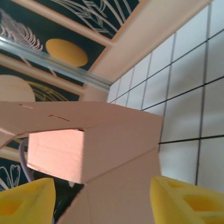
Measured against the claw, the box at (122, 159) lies right.
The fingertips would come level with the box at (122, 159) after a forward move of 68mm.
